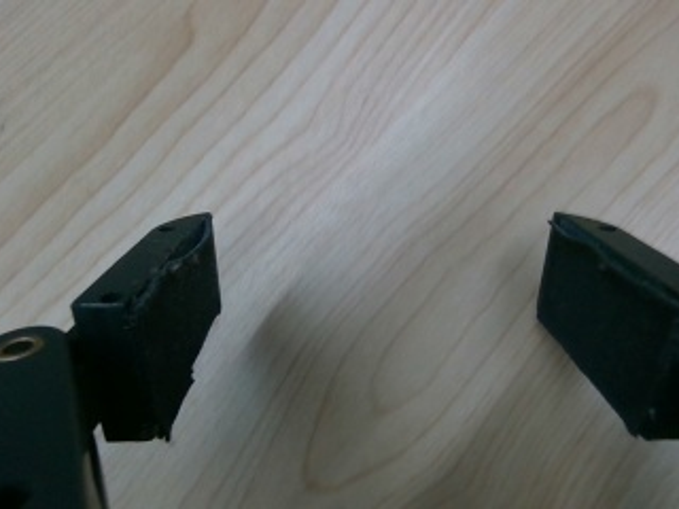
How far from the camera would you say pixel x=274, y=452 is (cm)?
10.4 cm.

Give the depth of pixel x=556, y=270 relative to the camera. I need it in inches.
3.4 in.

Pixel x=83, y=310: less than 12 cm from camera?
Yes.

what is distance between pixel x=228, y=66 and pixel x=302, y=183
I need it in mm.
50 mm.

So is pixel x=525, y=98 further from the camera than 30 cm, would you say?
No.

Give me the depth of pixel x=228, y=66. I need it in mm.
145 mm.

